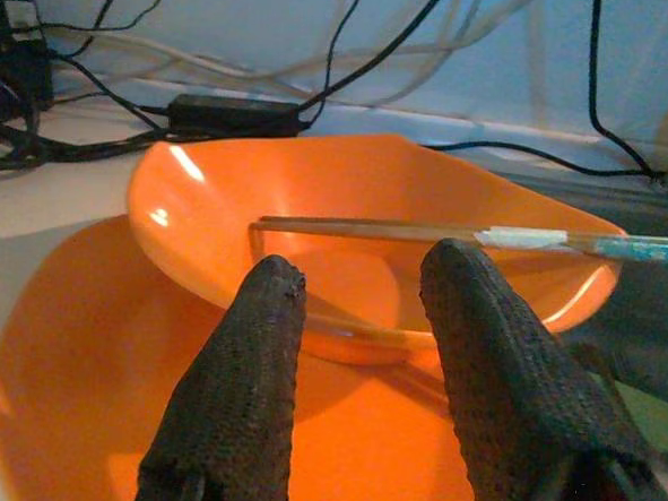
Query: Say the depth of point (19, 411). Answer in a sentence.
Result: The camera is 146 mm from point (19, 411).
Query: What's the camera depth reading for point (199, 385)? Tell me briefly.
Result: About 64 mm from the camera.
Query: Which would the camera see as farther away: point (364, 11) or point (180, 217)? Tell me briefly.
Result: Point (364, 11).
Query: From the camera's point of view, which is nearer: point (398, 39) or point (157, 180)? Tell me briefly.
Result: Looks like point (157, 180).
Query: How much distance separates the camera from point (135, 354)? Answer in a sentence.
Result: Its depth is about 185 mm.
